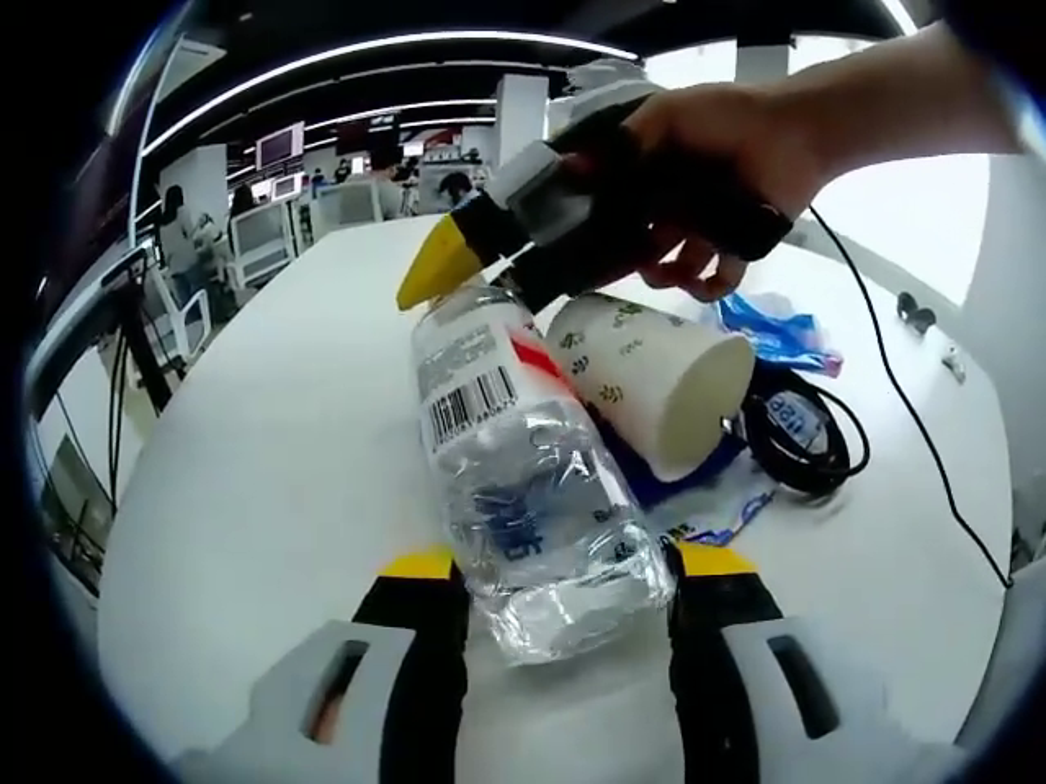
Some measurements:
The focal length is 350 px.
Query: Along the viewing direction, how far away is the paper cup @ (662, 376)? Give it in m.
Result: 0.116m
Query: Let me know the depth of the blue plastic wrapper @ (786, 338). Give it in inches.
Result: 9.1in
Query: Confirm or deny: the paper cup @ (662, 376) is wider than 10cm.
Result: No
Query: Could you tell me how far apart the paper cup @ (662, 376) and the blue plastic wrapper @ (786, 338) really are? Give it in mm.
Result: 193mm
